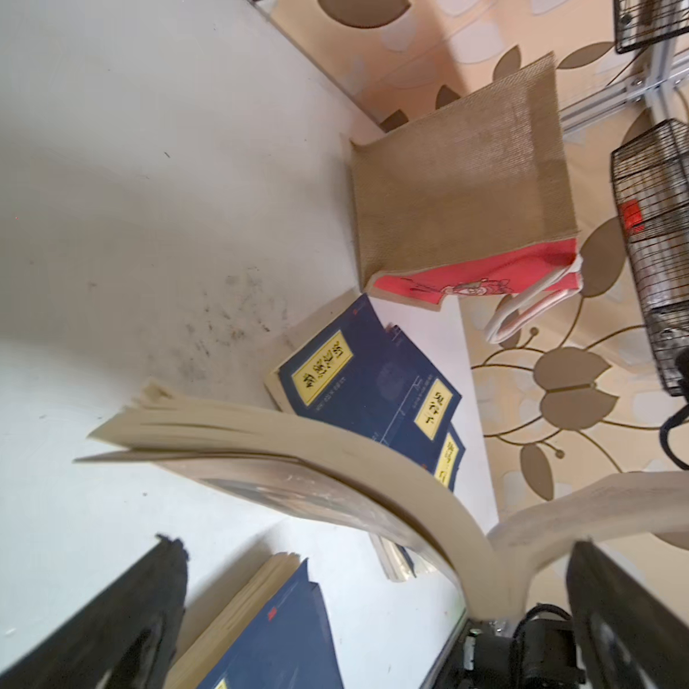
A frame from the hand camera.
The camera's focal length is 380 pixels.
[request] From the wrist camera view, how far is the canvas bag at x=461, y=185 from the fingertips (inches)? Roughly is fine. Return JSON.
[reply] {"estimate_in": 16}
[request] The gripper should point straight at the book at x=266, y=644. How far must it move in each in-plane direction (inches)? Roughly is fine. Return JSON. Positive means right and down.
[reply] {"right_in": -3, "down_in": 7}
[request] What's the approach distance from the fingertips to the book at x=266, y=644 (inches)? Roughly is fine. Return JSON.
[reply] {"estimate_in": 3}
